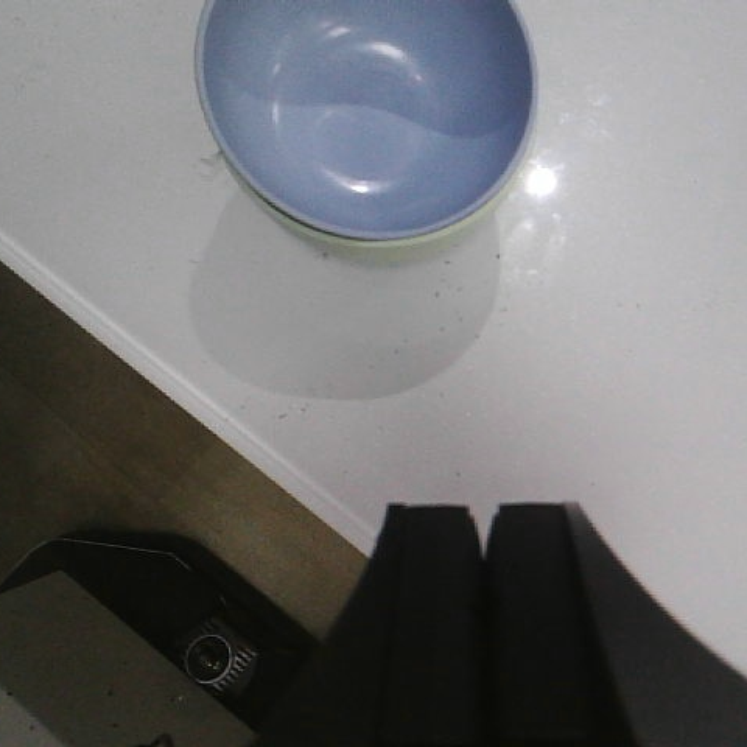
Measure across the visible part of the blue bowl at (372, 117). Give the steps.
Physical span ≈ 13.0 cm
Edges: (207, 120), (529, 120)
Span in the image = 529 - 207 = 322 px
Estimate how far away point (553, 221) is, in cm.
37.7
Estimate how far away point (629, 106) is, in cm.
40.2
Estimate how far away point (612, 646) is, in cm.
8.1
